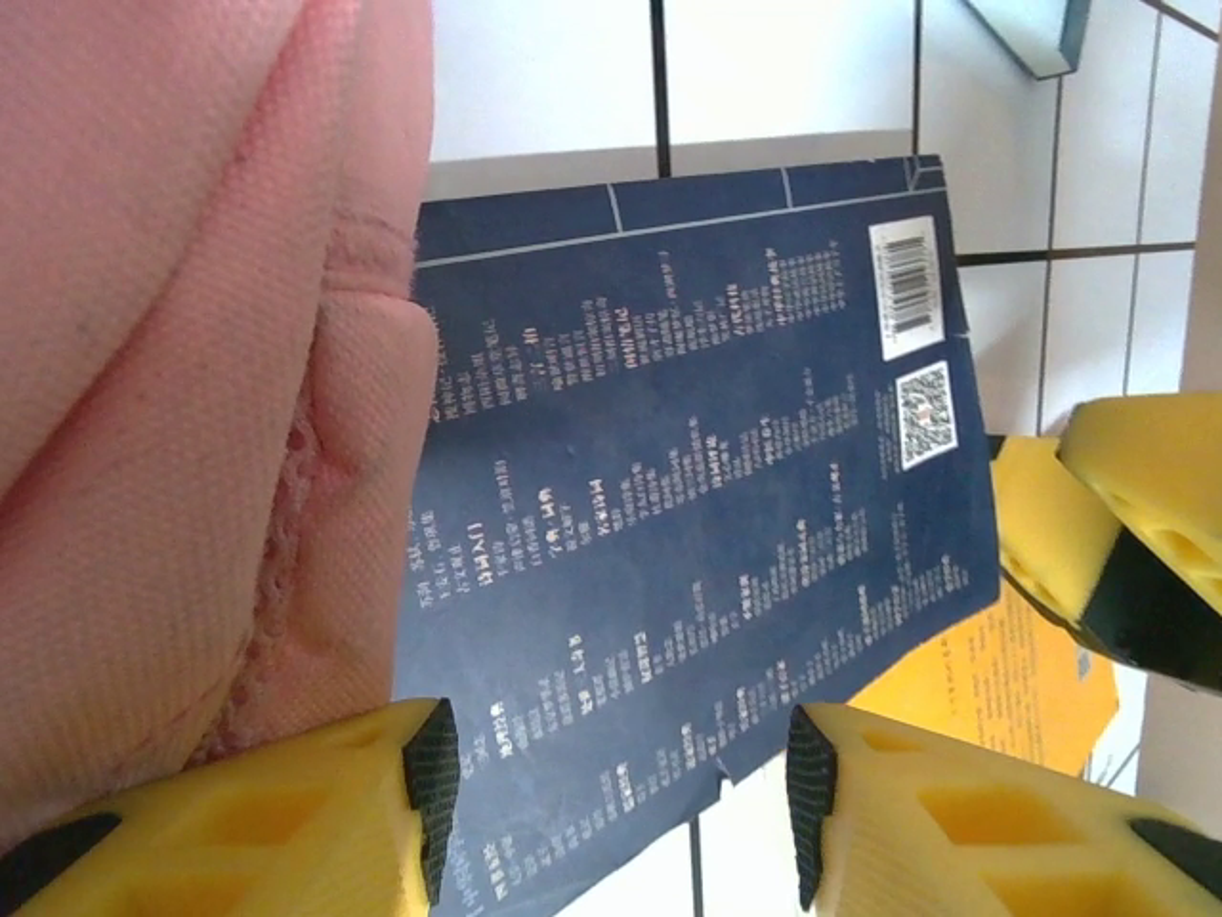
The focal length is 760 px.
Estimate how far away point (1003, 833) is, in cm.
7.0
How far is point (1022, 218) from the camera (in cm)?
26.4
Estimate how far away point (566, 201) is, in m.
0.13
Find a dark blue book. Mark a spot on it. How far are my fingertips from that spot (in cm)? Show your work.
Where the fingertips would meet: at (618, 738), depth ≈ 9.4 cm
Dark blue book: at (707, 495), depth ≈ 15.8 cm
Forward = object depth - fingertip depth = 15.8 - 9.4 = 6.4 cm
Right of the fingertips ≈ 1.9 cm
Down from the fingertips ≈ -2.7 cm
Distance = √(forward² + right² + down²) = √(6.4² + 1.9² + (-2.7)²) = 7.2 cm
